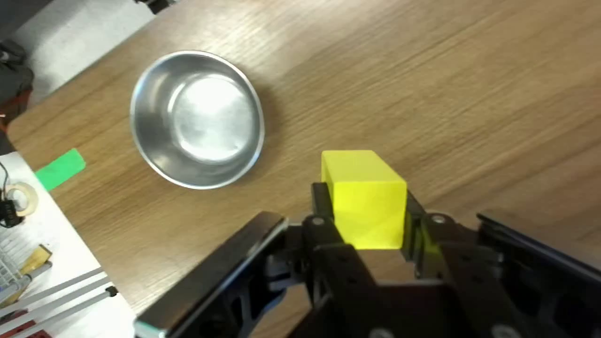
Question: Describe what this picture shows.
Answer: A black robotic gripper holds a yellow block above a wooden surface, with an open round metal container nearby and some clutter at the left edge.

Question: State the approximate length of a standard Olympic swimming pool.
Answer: A standard Olympic swimming pool is 50 meters long.

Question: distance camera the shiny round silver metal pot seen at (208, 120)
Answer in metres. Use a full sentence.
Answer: Seen from the camera, the shiny round silver metal pot seen at (208, 120) lies at a depth of 0.341 m.

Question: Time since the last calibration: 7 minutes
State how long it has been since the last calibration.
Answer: It has been 7 minutes since the last calibration.

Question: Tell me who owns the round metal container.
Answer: Can't tell from the photo.

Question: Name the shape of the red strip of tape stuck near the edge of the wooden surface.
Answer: The strip near the edge is green, not red, and it is roughly rectangular.

